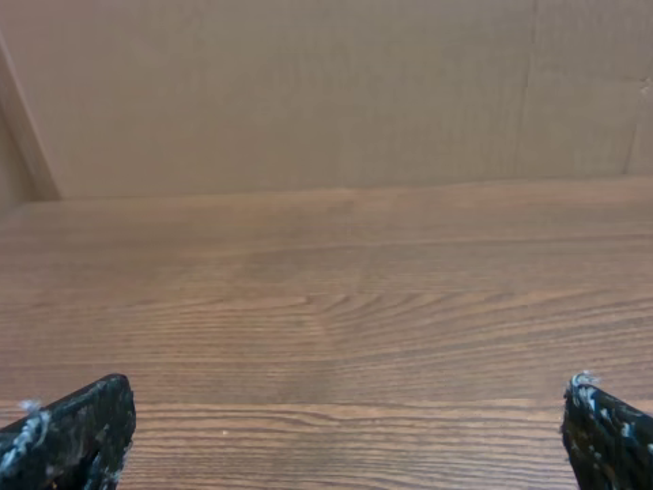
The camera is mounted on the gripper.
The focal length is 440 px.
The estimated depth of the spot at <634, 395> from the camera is 28 centimetres.
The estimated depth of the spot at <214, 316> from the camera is 40 centimetres.
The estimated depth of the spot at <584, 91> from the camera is 53 centimetres.
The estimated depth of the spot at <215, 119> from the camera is 61 centimetres.
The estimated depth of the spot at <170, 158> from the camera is 64 centimetres.
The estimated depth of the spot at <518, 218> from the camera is 50 centimetres.
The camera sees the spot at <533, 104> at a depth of 54 centimetres.
